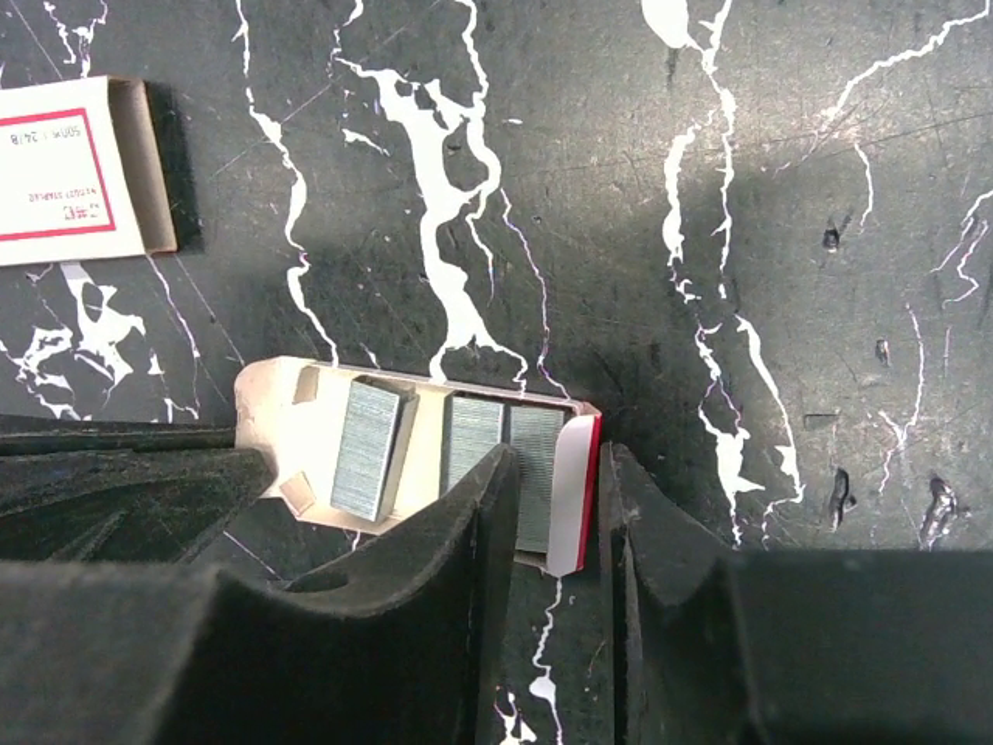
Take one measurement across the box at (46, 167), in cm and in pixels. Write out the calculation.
Physical size: about 3.9 cm
Opposite edges: (40, 85), (54, 261)
Apparent size = sqrt((54 - 40)^2 + (261 - 85)^2) = 177 px
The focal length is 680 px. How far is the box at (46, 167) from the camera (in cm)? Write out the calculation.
Distance from the camera = focal length * physical size / apparent size = 680 * 3.9 / 177 = 15.0 cm
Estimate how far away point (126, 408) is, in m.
0.177
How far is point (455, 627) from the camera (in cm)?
8.6
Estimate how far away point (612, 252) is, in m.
0.146
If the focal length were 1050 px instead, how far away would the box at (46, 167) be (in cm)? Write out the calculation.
Distance from the camera = focal length * physical size / apparent size = 1050 * 3.9 / 177 = 23.1 cm
